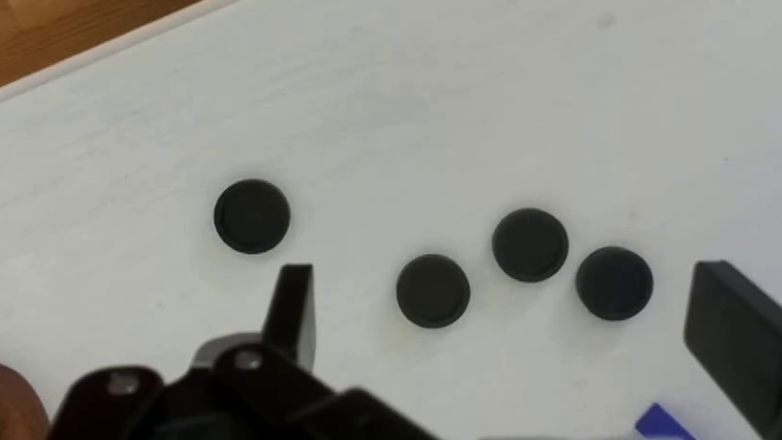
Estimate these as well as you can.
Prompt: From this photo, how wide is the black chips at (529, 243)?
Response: 3.2 centimeters

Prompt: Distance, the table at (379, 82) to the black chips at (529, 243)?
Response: 9.1 centimeters

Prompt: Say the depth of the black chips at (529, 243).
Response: 28.9 centimeters

